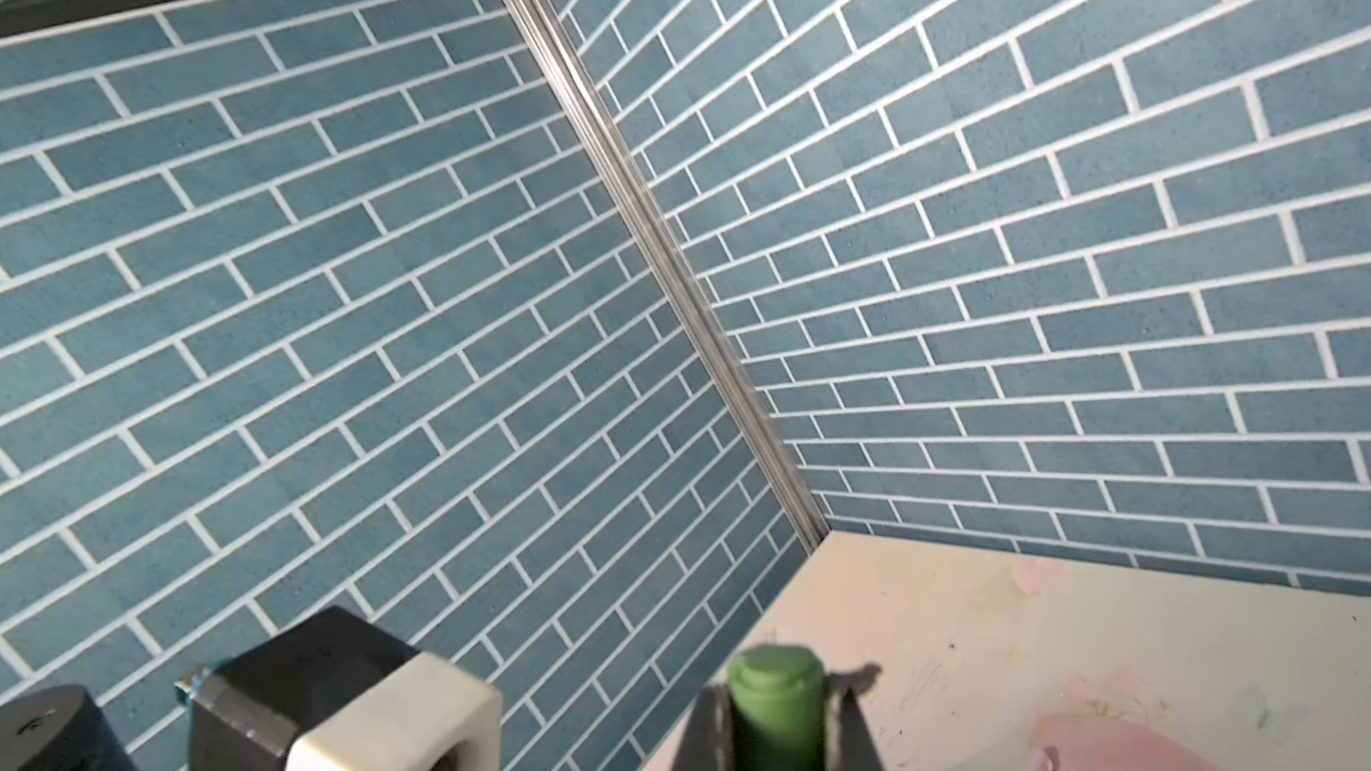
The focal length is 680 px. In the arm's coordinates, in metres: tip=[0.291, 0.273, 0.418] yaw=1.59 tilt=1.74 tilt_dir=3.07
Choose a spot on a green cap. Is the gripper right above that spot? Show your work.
Green cap: at (772, 745)
Spot straight below the gripper: (760, 722)
Offset right in the picture ~ 0.003 m
Offset up in the picture ~ -0.008 m
Picture right, in the arm's axes = (cos(yaw), sin(yaw)) = (cos(1.59), sin(1.59)) = (-0.019, 1.000)
Picture up, in the arm's axes = (-sin(yaw), cos(yaw)) = (-1.000, -0.019)
Move = offset right * picture right + offset up * picture up = 0.003 * (-0.019, 1.000) + (-0.008) * (-1.000, -0.019) = (0.008, 0.003) m
Target = tip + move = (0.291, 0.273) + (0.008, 0.003) = (0.299, 0.276) m
Length of the move = sqrt(0.008**2 + 0.003**2) = 0.009 m
Lined up (within 0.02 m)? 0.009 < 0.02, so yes
